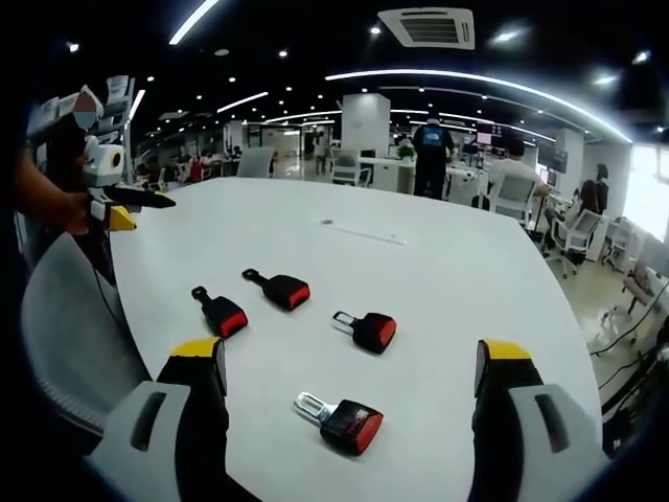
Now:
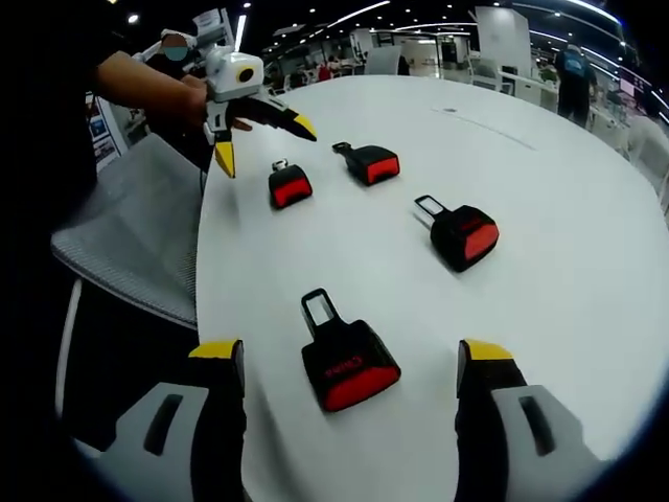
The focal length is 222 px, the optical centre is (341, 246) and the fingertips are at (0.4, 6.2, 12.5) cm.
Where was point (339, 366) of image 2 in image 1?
[356, 419]
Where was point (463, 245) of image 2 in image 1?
[379, 338]
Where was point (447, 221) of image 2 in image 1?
[362, 326]
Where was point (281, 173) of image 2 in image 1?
[214, 306]
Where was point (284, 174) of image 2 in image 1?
[218, 307]
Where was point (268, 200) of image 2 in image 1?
[208, 330]
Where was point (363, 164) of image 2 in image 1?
[281, 293]
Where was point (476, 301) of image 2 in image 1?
[394, 377]
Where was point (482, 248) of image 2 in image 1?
[389, 337]
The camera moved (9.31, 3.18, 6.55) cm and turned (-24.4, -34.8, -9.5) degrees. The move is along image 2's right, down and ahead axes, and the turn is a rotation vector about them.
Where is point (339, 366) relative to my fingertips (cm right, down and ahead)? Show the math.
Same point in image 1: (356, 419)
Lens distortion: too large to triangulate
Depth ≈ 11.5 cm
Right of the camera ≈ -0.1 cm
Down from the camera ≈ 7.0 cm
From the fingertips = (right, down, depth) - fingertips = (-0.1, 7.0, 11.5) - (0.4, 6.2, 12.5) = (-0.5, 0.8, -1.0) cm
Between the fingers? yes
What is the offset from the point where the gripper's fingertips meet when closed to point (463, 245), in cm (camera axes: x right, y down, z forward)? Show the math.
Same point in image 1: (379, 338)
Lens distortion: too large to triangulate
Depth ≈ 15.3 cm
Right of the camera ≈ 9.4 cm
Down from the camera ≈ -0.1 cm
From the fingertips = (right, down, depth) - fingertips = (9.4, -0.1, 15.3) - (0.4, 6.2, 12.5) = (9.0, -6.3, 2.8) cm
Between the fingers? no
